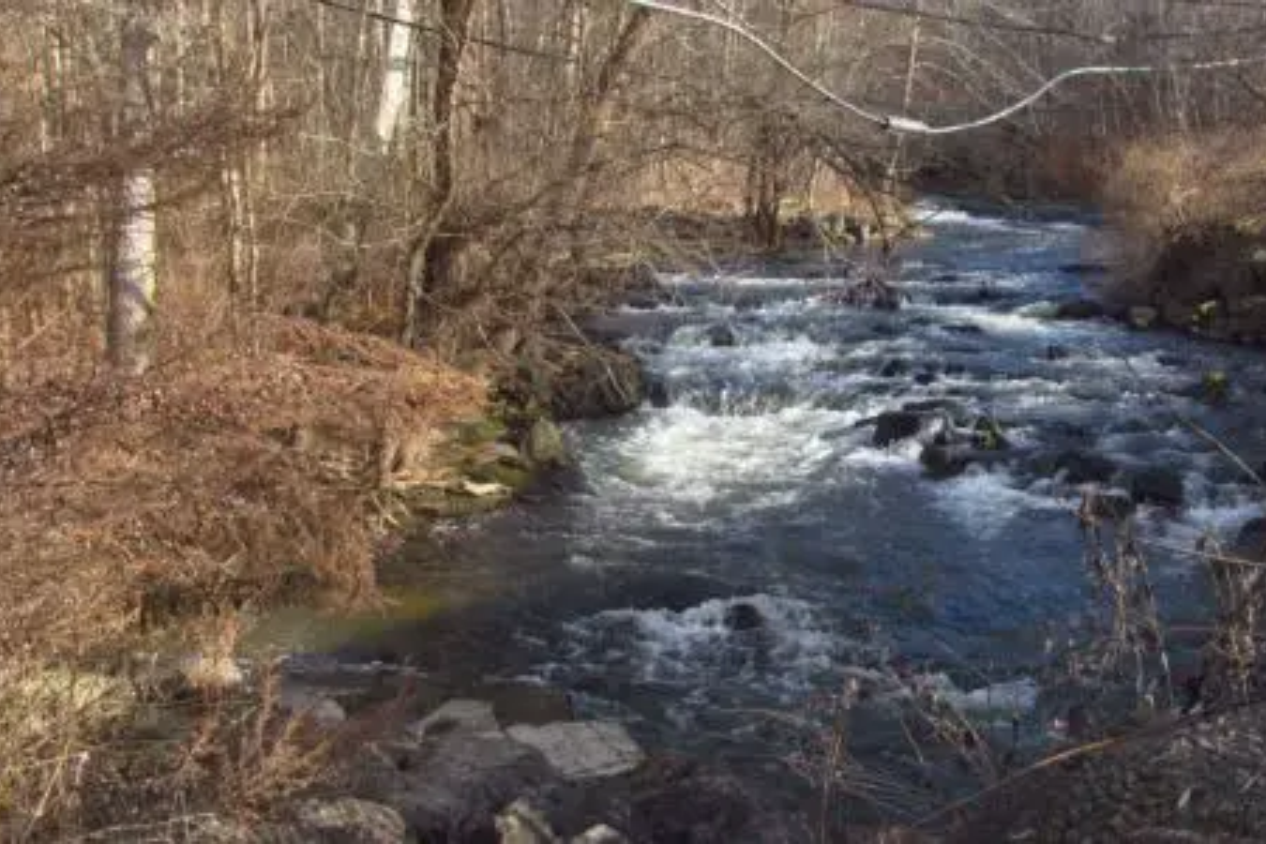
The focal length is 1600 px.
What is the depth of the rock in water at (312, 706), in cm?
744.9
